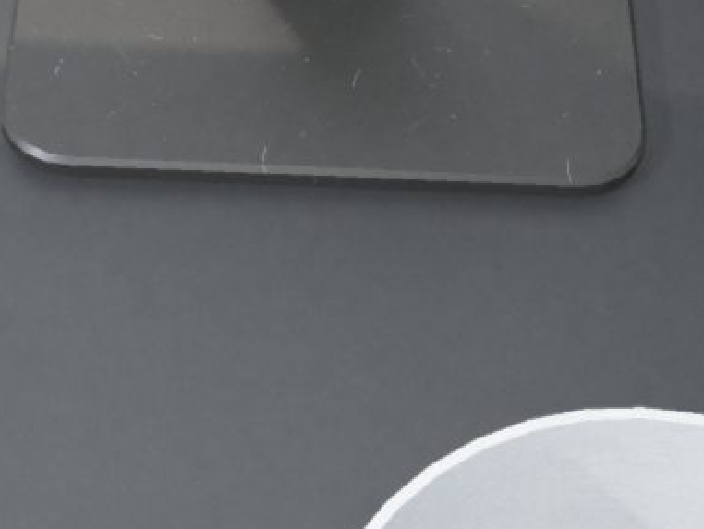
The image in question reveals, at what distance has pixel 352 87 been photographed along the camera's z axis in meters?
0.667

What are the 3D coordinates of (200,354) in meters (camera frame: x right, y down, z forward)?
(-0.048, 0.028, 0.610)

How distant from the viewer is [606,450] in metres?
0.505

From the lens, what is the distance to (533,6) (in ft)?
2.282

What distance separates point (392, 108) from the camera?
663 mm

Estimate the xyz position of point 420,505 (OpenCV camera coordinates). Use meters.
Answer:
(0.017, 0.060, 0.485)

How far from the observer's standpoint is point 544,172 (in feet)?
2.134

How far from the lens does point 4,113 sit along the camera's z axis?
65.1 centimetres

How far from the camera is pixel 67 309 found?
0.617 meters

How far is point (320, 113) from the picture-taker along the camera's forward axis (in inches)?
25.96

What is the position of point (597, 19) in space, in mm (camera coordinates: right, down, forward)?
(87, -87, 694)

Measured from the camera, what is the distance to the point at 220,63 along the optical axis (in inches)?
26.38
